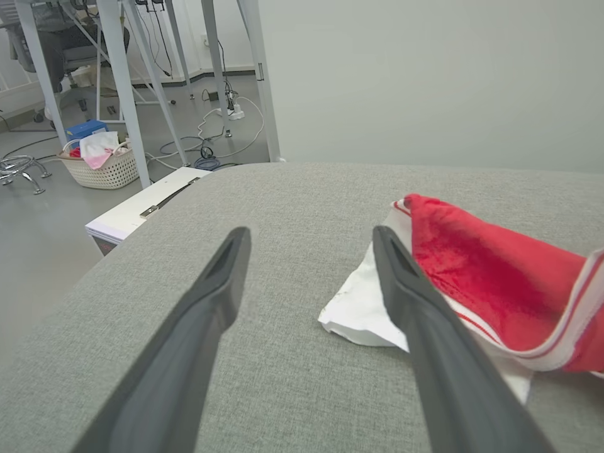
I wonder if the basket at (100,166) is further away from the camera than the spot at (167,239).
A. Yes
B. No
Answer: A. Yes
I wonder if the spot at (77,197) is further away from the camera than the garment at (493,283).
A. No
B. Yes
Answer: B. Yes
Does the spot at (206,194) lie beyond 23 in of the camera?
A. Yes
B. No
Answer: B. No
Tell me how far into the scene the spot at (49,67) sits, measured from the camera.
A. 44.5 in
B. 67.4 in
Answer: B. 67.4 in
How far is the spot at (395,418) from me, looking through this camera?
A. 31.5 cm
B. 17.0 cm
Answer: B. 17.0 cm
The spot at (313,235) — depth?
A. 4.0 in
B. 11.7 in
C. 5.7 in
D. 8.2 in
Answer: B. 11.7 in
